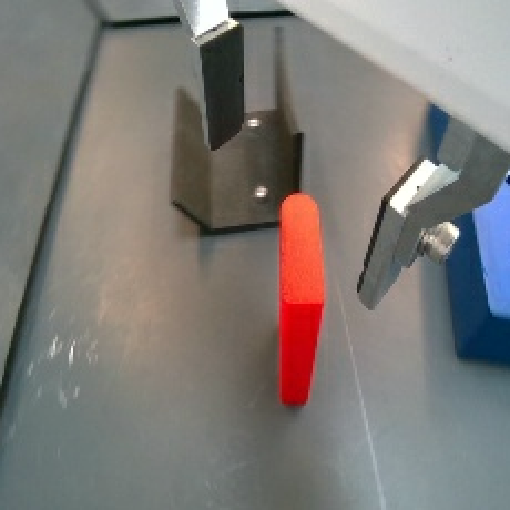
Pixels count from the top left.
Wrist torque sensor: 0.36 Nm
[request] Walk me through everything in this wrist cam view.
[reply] A bright red block with a rounded end stands on a scuffed grey surface between two gripper fingers. Behind it is a dark U-shaped bracket fixed with two screws, and a blue object sits at the right edge. A pale, out-of-focus part covers the top right corner.
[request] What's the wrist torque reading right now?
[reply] 0.36 Nm
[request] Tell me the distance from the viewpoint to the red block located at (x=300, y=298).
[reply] Close to 15.9 centimeters.
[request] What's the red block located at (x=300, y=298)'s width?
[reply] About 2.0 centimeters, judging by the image.
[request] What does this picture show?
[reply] A robot gripper's two fingers are open around a red block on a grey surface, with a dark metal bracket behind it and something blue to the right.
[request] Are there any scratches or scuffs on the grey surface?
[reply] Yes, there are some.
